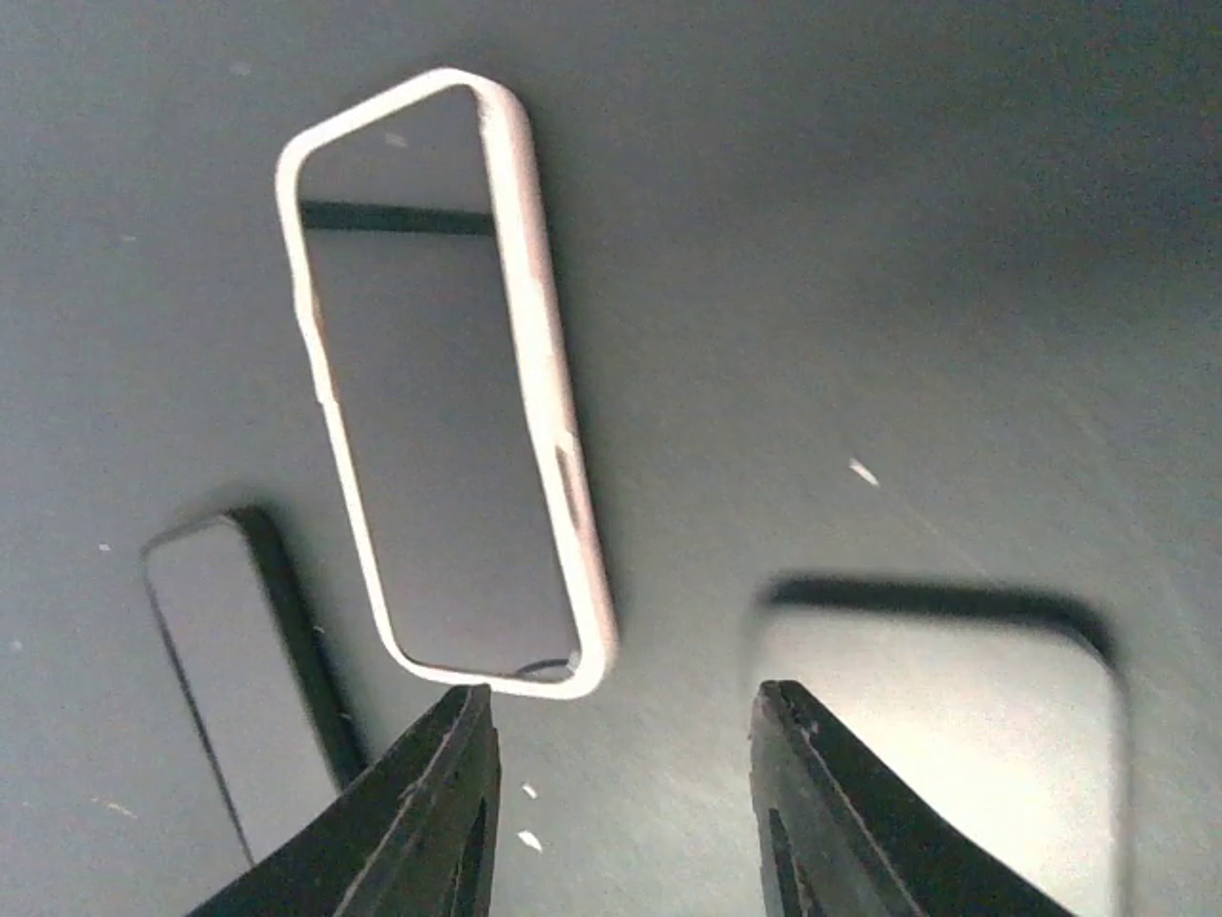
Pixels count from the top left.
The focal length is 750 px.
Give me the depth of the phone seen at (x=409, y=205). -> 18.8 cm
